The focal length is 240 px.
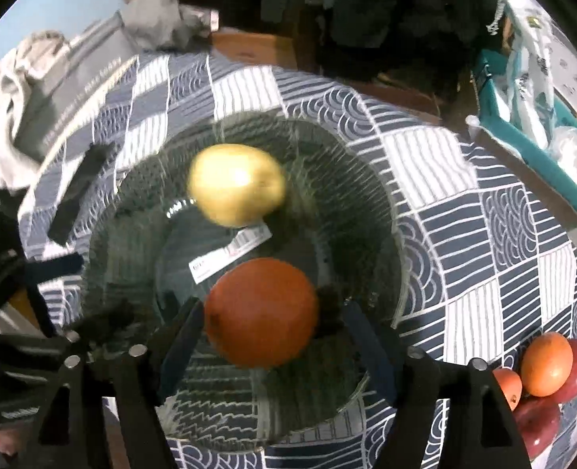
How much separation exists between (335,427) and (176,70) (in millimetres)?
444

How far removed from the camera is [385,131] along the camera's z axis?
187 millimetres

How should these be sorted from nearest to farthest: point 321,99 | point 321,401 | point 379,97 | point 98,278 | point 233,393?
point 321,401
point 233,393
point 98,278
point 321,99
point 379,97

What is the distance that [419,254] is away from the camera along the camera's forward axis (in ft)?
0.498

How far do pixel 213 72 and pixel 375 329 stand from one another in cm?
31.9

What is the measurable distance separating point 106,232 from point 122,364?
0.571 ft

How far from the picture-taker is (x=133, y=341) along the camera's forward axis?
16.8cm

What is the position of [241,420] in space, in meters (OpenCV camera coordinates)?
(-0.032, 0.136, 0.138)

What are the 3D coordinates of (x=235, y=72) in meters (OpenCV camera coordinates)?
(-0.060, -0.194, 0.239)

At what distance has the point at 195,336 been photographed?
3.44 inches

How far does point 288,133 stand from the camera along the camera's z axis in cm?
18.5

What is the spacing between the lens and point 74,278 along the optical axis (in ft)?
0.632

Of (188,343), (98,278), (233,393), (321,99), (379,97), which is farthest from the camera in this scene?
(379,97)

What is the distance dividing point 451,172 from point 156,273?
0.273 metres

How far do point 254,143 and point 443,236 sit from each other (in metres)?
0.172

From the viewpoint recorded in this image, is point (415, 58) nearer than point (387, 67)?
Yes

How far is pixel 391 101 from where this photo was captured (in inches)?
19.83

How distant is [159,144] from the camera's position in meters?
0.251

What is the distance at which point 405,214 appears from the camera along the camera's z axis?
0.557ft

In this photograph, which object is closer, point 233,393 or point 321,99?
point 233,393

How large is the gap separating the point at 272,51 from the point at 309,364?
0.757 meters

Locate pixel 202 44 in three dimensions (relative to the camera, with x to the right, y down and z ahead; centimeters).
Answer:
(-27.3, -63.3, 59.1)

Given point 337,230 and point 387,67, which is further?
point 387,67
